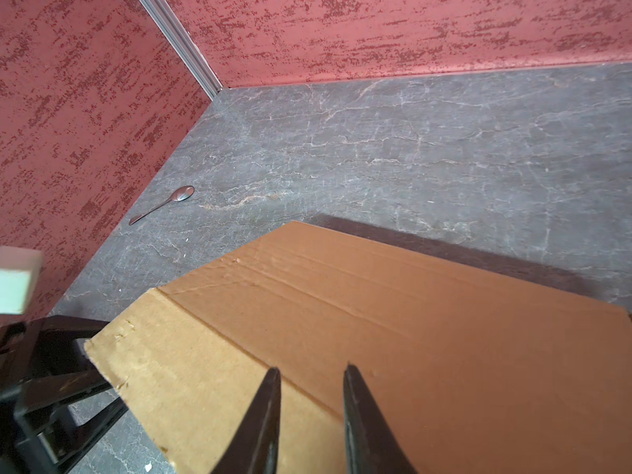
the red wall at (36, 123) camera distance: 469 millimetres
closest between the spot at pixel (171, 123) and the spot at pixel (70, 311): The spot at pixel (70, 311)
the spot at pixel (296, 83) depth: 576 millimetres
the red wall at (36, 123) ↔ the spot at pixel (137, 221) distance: 233 millimetres
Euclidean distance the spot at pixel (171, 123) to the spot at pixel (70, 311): 449 millimetres
